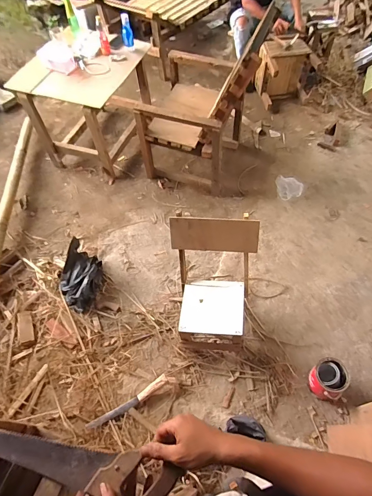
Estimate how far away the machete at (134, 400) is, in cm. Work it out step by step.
Endpoints: (89, 430), (169, 378)
Actual span ≈ 42.2 cm
Span in pixels = √((169 − 89)² + (430 − 378)²) = 95 px
Focal length ≈ 320 px
Depth = focal length × actual span / span in pixels = 320 × 42.2 / 95 = 142.1 cm
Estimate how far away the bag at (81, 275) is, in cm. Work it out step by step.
Endpoints: (73, 237), (84, 313)
Actual span ≈ 41.7 cm
Span in pixels = √((84 − 73)² + (313 − 237)²) = 77 px
Depth = focal length × actual span / span in pixels = 320 × 41.7 / 77 = 173.3 cm
